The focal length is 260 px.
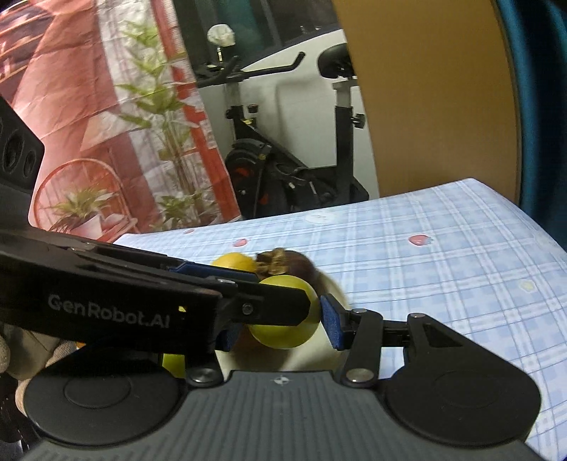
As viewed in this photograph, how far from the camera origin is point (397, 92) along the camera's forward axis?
0.410m

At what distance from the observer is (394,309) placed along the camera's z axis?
0.710ft

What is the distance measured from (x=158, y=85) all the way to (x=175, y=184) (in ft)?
1.549

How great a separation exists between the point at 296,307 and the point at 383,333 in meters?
0.040

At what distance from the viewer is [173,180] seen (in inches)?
43.37

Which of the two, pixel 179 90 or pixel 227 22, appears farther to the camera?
pixel 227 22

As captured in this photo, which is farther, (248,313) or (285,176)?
(285,176)

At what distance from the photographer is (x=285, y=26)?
3.790ft

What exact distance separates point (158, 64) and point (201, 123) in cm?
37.5

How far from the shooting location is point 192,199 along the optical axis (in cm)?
118.4

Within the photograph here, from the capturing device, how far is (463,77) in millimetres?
310

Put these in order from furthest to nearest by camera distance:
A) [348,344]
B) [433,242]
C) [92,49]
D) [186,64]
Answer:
[186,64]
[92,49]
[433,242]
[348,344]

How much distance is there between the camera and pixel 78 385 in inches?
1.60

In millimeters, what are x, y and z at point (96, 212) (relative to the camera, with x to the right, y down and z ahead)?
(-739, -91, 871)

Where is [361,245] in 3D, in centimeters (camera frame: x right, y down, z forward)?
(10.1, 1.3, 32.2)

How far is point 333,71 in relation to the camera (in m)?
0.710

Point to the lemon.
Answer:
(236, 262)

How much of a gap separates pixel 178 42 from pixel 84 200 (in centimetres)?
84.5
